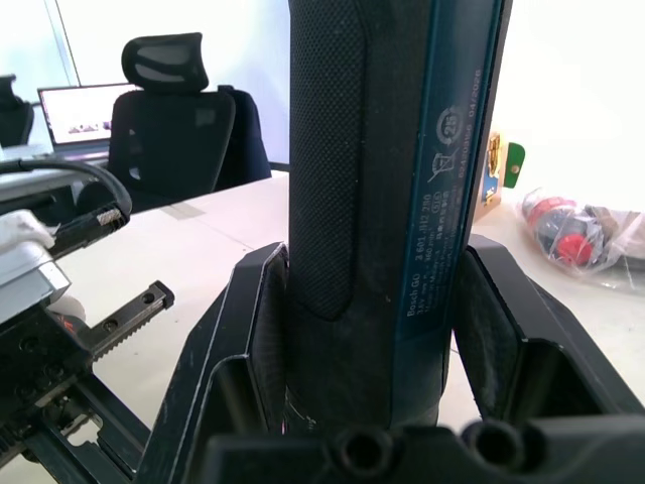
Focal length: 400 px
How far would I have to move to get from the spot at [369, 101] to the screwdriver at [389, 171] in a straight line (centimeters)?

The spot at [369, 101] and the screwdriver at [389, 171] sit about 1.2 cm from each other.

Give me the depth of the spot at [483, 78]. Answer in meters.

The spot at [483, 78] is at a depth of 0.064 m.

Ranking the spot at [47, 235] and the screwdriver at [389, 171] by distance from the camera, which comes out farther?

Between the spot at [47, 235] and the screwdriver at [389, 171], the greater distance from the camera belongs to the spot at [47, 235].

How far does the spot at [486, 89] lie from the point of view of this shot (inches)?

The depth of the spot at [486, 89] is 2.5 in.

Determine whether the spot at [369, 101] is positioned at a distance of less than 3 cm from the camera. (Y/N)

N.

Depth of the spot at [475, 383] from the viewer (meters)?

The spot at [475, 383] sits 0.073 m from the camera.

